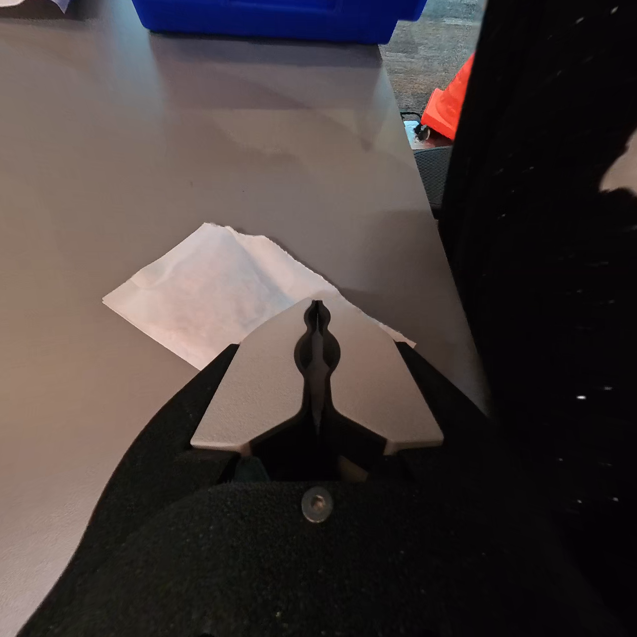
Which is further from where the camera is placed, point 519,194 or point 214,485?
point 519,194

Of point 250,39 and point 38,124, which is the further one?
point 250,39

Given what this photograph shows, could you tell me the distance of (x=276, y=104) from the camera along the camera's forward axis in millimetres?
190

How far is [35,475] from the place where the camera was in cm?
11.3

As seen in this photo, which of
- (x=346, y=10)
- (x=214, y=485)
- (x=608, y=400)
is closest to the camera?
(x=214, y=485)

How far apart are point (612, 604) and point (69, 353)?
28.5 centimetres

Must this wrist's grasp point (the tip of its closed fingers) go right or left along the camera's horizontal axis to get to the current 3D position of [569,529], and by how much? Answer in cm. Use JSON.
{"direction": "right", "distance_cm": 13.0}

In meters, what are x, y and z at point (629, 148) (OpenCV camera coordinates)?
(0.098, -0.053, 0.084)

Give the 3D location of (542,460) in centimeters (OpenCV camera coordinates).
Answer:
(12.0, 7.6, 14.3)

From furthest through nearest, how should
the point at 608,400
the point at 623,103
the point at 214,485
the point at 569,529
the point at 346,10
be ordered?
the point at 346,10
the point at 569,529
the point at 608,400
the point at 623,103
the point at 214,485

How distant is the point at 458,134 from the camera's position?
139mm

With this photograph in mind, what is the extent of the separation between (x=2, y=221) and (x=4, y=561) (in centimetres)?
15.5

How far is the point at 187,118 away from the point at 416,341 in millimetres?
205

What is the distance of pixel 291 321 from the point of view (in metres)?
0.108

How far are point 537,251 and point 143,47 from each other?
0.905 feet

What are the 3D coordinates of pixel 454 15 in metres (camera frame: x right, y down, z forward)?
(0.741, -1.658, 1.462)

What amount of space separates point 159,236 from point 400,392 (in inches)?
5.94

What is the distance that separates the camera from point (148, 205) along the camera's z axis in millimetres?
154

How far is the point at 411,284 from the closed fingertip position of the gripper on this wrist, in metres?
0.064

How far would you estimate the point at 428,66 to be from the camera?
1.314 meters

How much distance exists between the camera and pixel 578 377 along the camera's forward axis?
0.117 meters

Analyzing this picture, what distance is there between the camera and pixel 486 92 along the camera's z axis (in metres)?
0.112

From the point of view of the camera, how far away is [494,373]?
15.9cm

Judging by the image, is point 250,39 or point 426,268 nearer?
point 426,268

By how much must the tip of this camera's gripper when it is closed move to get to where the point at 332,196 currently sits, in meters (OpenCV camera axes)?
(0.010, -0.072, 0.032)

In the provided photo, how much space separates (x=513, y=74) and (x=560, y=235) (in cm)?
6.4

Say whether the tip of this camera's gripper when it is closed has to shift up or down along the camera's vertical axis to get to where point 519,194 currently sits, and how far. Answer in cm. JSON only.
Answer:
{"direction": "up", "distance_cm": 4.6}
